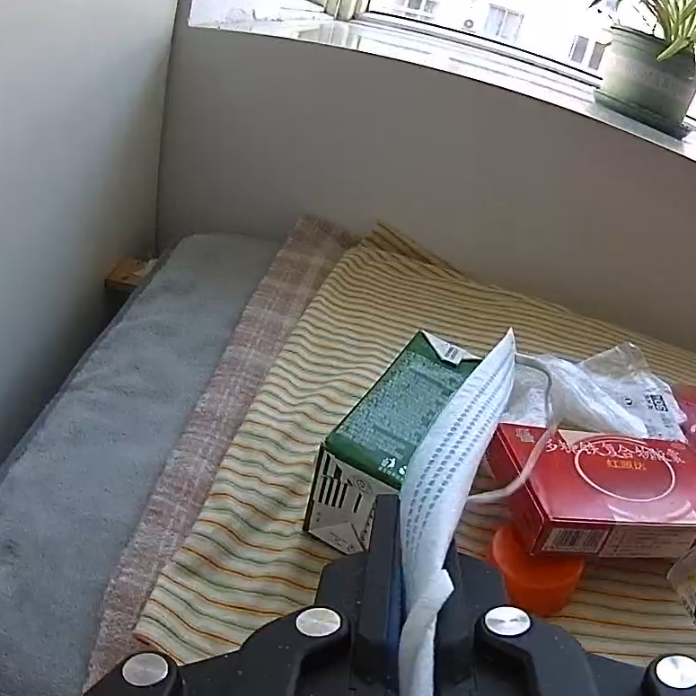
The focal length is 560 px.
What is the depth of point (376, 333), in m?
0.40
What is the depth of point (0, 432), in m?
0.30
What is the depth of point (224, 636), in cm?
20.3
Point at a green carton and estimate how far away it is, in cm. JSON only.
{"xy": [363, 455], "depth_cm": 21.9}
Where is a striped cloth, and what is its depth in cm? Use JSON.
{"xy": [243, 568], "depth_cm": 23.2}
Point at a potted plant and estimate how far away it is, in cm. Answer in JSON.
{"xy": [653, 70], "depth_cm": 58.5}
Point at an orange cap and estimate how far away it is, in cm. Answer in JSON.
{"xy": [538, 581], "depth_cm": 23.0}
